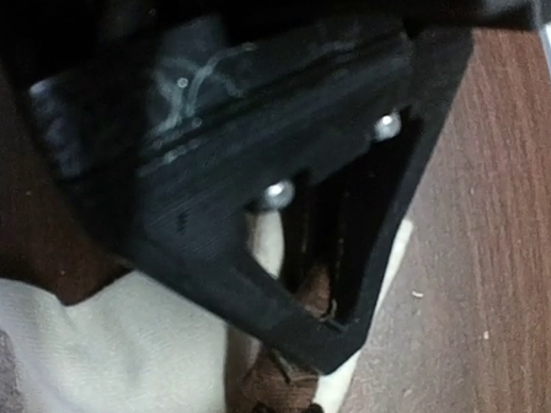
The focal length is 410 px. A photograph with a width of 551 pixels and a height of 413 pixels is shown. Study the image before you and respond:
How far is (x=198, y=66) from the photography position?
0.123ft

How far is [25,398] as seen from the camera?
0.090 m

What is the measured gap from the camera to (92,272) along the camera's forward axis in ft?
0.335

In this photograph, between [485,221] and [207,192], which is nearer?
[207,192]

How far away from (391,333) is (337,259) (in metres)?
0.048

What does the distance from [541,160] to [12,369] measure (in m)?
0.193

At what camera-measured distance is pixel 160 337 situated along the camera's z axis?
99mm

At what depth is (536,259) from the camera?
135 millimetres

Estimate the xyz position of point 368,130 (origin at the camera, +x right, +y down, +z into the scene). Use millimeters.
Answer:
(13, -11, 56)

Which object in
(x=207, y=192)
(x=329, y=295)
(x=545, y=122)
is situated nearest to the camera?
(x=207, y=192)

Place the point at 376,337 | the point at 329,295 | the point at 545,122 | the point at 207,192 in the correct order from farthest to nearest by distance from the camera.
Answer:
the point at 545,122
the point at 376,337
the point at 329,295
the point at 207,192

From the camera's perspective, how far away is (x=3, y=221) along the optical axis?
9.8cm

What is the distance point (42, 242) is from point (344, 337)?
0.081m

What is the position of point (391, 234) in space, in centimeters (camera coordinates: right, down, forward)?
(2.3, 0.6, 8.1)

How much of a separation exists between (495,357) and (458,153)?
2.90 inches

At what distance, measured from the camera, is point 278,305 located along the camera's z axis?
6.4 cm

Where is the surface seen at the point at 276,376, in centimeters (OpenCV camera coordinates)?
(0.0, 3.9, 8.9)

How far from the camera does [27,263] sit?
0.322 ft

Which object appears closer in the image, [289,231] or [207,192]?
[207,192]

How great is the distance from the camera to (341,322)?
8.8cm

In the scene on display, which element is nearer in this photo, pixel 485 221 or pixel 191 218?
pixel 191 218

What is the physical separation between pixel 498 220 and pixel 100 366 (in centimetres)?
13.4

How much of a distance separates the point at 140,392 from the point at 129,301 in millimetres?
24
